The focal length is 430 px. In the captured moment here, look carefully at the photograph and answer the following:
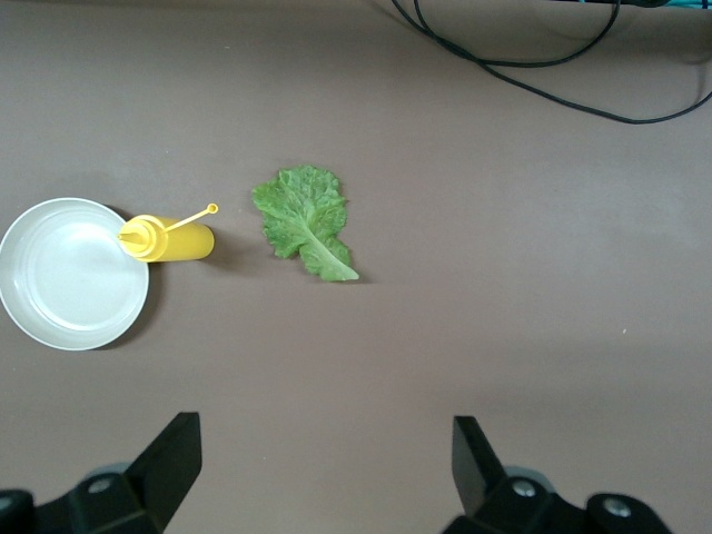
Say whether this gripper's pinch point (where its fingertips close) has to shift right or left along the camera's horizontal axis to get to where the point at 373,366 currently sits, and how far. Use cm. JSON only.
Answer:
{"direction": "right", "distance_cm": 3.0}

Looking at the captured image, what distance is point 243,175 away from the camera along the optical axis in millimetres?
565

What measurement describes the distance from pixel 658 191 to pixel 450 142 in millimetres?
279

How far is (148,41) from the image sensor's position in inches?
21.96

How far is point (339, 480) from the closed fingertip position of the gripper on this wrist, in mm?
476

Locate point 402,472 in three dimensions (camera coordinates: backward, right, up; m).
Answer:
(-0.579, 0.058, -0.275)

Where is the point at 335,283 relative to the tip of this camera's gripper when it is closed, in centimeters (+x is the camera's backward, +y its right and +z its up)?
(-40.6, -2.0, 4.1)

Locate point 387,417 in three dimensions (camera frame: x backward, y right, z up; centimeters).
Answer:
(-57.5, 3.9, -20.0)

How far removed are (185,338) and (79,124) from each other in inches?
12.49

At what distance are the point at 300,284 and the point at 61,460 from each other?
41.3 centimetres

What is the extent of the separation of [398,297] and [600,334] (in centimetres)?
27.1

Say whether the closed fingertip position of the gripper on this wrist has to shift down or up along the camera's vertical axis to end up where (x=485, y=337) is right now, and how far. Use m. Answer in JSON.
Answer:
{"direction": "down", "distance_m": 0.031}

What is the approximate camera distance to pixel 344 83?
0.557 m

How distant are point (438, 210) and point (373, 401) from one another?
26.7 cm

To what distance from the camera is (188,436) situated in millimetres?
140

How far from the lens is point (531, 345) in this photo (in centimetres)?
56.8

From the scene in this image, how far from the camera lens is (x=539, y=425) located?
572 mm

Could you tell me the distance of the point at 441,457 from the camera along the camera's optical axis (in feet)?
1.891

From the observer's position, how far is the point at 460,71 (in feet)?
1.815

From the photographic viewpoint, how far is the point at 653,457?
1.873 feet

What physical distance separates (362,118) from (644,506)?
0.529m

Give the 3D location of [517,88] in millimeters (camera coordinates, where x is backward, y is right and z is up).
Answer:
(-553, 205, 233)
